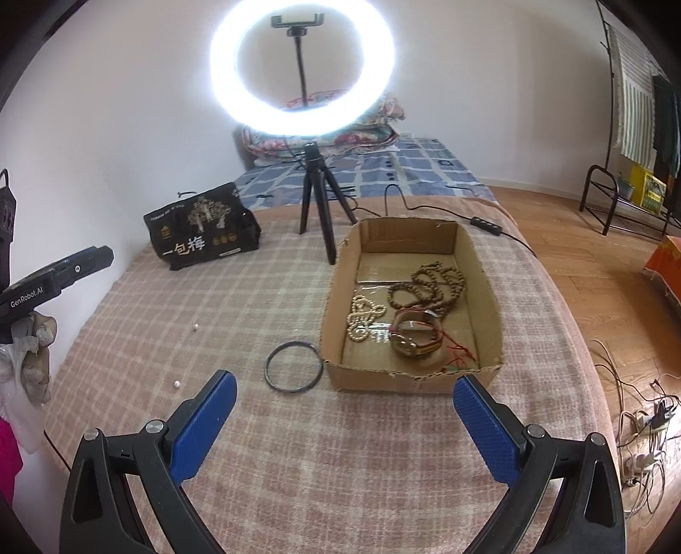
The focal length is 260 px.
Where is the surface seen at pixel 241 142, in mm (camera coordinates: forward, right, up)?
(1081, -502, 768)

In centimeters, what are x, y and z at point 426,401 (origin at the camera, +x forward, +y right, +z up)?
(24.2, 8.5, -10.6)

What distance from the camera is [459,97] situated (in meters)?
1.126

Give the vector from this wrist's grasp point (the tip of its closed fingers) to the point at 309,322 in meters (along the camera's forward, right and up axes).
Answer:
(0.212, -0.044, 0.003)

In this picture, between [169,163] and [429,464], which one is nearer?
[429,464]

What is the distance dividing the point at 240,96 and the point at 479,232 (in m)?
0.482

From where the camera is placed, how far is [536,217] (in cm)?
112.0

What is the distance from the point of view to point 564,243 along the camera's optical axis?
36.71 inches

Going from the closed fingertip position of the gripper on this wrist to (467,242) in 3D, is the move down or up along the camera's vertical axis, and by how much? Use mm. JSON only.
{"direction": "up", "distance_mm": 113}

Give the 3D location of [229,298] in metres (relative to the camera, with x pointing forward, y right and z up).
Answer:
(0.402, -0.183, -0.003)

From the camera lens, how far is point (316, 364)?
292mm

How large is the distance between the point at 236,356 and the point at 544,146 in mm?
2049

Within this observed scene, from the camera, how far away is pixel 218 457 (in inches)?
8.53

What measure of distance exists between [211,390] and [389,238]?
37.2 centimetres

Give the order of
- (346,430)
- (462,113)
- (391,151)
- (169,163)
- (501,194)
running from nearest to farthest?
(346,430), (169,163), (391,151), (462,113), (501,194)

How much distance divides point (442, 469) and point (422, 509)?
42mm

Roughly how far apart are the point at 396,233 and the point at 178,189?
2.591 feet

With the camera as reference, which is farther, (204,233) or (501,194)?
(501,194)

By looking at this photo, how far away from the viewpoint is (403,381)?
212 mm

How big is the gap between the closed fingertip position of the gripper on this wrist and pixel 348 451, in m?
0.138

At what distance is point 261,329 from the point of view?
1.127 feet

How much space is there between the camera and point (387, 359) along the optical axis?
10.99 inches

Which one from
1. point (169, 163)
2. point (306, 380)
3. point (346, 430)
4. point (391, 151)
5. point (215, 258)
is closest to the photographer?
point (346, 430)

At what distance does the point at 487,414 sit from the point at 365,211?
1.767 ft

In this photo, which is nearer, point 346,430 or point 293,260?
point 346,430

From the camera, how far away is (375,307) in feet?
1.096

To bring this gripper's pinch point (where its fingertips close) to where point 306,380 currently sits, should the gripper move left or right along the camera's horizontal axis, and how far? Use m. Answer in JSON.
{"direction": "left", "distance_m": 0.040}
